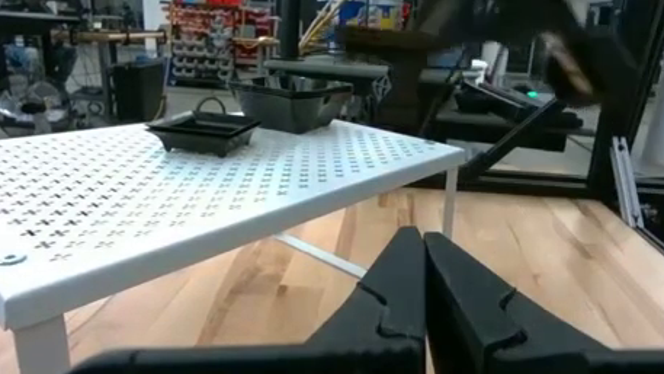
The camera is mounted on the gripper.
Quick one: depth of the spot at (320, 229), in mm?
590 millimeters
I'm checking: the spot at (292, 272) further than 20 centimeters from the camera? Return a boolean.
true
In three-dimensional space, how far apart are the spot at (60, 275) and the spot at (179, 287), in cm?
28.5 centimeters
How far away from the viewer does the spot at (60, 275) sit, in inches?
7.3 inches
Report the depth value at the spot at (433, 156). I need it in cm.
37.1 centimeters
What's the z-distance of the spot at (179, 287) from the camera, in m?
0.461 meters
